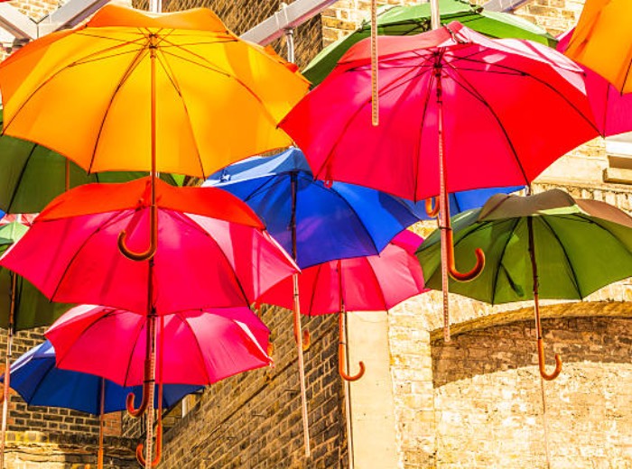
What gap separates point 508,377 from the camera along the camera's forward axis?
10836mm

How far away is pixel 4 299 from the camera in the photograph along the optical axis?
927 centimetres

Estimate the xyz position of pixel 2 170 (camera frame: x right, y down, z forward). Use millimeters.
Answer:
(-1881, -387, 8648)

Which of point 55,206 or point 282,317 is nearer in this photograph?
point 55,206

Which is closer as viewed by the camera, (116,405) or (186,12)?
(186,12)

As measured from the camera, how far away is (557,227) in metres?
8.73

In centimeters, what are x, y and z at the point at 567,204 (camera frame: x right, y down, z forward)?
(140, -17, 802)

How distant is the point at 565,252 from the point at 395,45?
2.37m

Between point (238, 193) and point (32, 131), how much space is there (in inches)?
54.2

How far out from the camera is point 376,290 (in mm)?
9023

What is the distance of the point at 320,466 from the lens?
1087cm

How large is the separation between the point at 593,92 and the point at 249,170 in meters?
2.28

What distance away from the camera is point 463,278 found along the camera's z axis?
6883 mm

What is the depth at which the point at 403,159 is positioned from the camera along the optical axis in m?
7.66

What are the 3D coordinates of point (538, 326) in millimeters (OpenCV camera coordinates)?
(1275, 525, 8266)

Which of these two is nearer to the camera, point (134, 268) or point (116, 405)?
point (134, 268)

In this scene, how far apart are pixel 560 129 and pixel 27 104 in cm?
282

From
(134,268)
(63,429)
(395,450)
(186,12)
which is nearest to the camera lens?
(186,12)

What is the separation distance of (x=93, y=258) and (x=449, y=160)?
7.02 ft

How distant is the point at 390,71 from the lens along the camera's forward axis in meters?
7.43

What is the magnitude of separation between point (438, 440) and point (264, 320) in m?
2.66

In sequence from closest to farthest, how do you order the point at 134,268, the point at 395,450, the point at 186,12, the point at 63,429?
the point at 186,12 → the point at 134,268 → the point at 395,450 → the point at 63,429

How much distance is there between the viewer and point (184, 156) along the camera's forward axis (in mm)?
7922
